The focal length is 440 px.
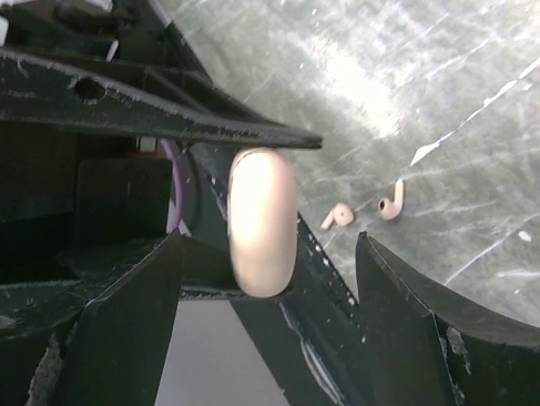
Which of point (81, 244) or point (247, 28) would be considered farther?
point (247, 28)

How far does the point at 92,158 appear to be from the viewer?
18.0cm

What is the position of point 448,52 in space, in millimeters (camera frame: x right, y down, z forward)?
(125, -105, 297)

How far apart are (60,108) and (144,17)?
0.36 metres

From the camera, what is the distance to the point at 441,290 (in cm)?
9.5

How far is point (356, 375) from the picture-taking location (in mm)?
360

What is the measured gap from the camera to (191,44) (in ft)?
1.44

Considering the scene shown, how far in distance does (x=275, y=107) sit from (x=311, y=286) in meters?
0.16

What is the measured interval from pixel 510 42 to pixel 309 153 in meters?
0.17

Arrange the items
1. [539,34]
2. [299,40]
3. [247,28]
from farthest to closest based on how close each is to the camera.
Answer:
[247,28] > [299,40] > [539,34]

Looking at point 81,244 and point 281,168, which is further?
point 81,244

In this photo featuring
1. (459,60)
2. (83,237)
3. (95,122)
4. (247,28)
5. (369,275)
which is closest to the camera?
(369,275)

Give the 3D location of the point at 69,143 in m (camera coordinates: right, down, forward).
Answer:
(-0.077, -0.023, 0.169)

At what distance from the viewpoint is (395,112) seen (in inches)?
12.71

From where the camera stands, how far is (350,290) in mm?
359

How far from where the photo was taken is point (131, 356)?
0.333 feet

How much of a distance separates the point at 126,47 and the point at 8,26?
0.321 feet

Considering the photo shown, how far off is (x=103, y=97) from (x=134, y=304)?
0.07m

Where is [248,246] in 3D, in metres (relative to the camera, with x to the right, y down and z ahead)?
(-0.007, 0.015, 0.154)

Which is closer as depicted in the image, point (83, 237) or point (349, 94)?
point (83, 237)

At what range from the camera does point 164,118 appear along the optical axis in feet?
0.48

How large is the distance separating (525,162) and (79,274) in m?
0.27

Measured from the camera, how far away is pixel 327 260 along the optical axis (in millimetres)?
369
